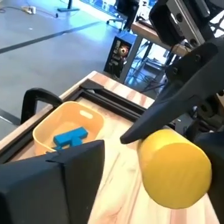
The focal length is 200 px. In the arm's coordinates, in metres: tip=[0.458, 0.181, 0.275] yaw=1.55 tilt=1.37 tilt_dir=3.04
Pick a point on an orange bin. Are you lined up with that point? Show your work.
Orange bin: at (65, 127)
Going straight down, the gripper lands at: (150, 149)
Error right in the picture ≈ -0.083 m
Error up in the picture ≈ 0.298 m
Picture right, in the arm's axes = (cos(yaw), sin(yaw)) = (cos(1.55), sin(1.55)) = (0.021, 1.000)
Picture up, in the arm's axes = (-sin(yaw), cos(yaw)) = (-1.000, 0.021)
Move = error right × picture right + error up × picture up = -0.083 × (0.021, 1.000) + 0.298 × (-1.000, 0.021) = (-0.300, -0.077) m
New position = tip + move = (0.458, 0.181) + (-0.300, -0.077) = (0.158, 0.104) m
Length of the move = √((-0.300)² + (-0.077)²) = 0.310 m
Lined up (within 0.02 m)? 0.310 ≥ 0.02, so no
